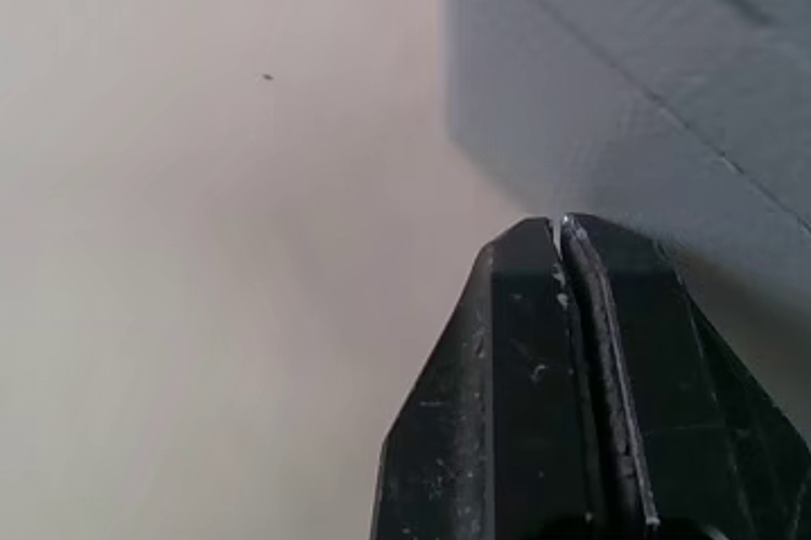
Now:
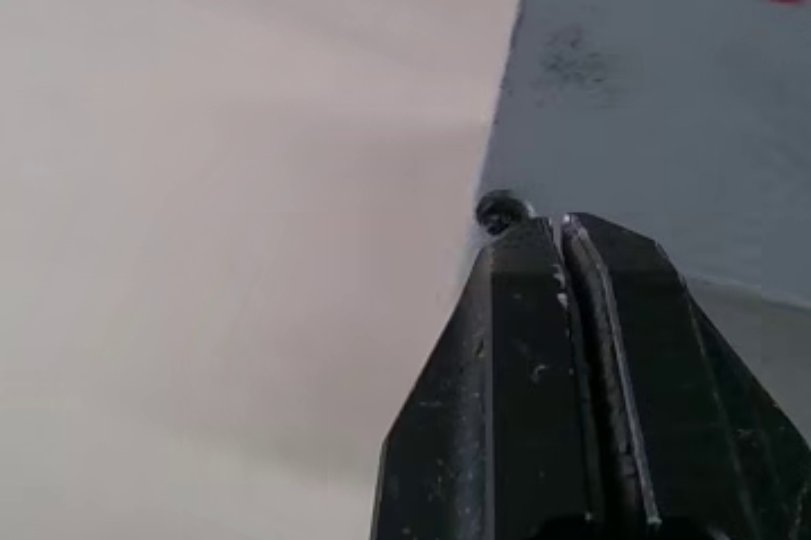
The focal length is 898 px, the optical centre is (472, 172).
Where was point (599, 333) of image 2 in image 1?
on the gripper
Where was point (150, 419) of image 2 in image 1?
[117, 312]
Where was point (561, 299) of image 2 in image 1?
on the gripper
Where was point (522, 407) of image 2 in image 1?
on the gripper
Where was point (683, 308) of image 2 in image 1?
on the gripper
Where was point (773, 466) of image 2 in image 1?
on the gripper
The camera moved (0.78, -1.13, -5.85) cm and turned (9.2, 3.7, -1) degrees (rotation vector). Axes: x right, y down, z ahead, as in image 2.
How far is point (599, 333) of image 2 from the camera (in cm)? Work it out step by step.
Same point in image 1: it moves with the camera, so can't triangulate
Depth by eye ≈ 7.2 cm
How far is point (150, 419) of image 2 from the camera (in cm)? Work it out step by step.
Same point in image 1: (117, 312)
Lens distortion: small
Corrected for the turn = (117, 312) rotated by (-9.2, -3.7, 1) degrees = (28, 464)
Disparity in x = 28 - 150 = -122 px
Pixels from centre = 28 - 472 = -444 px
Depth = (focal length · move right - pixels from centre · move ahead) / disparity = (898 · 0.78 - (-444) · (-5.85)) / (-122) = (700.44 - 2597.4) / (-122) = -1896.96 / (-122) = 15.5 cm
